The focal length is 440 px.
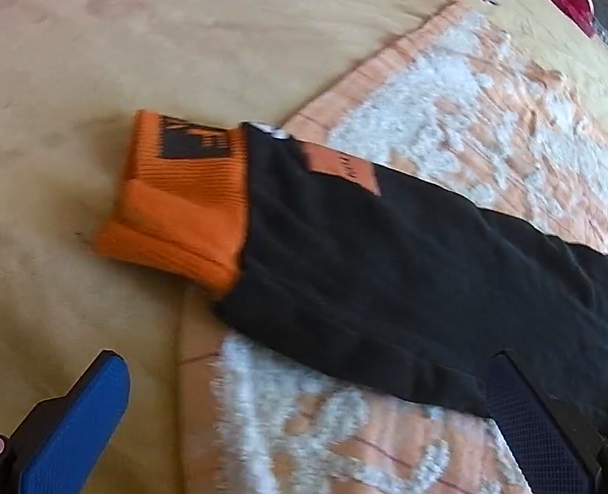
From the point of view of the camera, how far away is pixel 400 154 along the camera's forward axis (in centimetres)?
25.9

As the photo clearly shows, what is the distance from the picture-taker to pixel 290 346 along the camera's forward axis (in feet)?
0.500

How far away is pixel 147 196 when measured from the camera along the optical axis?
5.72 inches

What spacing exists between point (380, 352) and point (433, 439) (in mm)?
47

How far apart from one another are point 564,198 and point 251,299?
1.005 feet

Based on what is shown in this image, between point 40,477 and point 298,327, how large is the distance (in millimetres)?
104

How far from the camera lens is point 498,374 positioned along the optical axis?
0.100m

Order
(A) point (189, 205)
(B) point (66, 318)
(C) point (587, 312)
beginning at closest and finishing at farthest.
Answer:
(B) point (66, 318) < (A) point (189, 205) < (C) point (587, 312)

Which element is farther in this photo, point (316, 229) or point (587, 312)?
point (587, 312)

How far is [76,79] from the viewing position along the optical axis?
193 mm

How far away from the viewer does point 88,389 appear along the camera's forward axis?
0.281 ft

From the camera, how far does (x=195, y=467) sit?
127 millimetres

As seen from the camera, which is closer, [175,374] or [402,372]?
[175,374]

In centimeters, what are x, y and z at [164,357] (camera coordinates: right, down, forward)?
(-4.8, 3.8, 14.4)

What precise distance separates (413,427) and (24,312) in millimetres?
154

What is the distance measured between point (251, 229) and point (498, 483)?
15.7 cm

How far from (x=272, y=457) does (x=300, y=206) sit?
103 millimetres

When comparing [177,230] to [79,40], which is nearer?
[177,230]

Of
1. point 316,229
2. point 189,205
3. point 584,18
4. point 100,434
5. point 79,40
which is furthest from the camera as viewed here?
point 584,18

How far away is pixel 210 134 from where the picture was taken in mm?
188

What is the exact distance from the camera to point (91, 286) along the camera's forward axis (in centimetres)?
14.4

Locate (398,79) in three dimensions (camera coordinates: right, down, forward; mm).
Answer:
(70, -124, 305)

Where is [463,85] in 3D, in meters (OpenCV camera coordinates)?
(0.141, -0.142, 0.353)
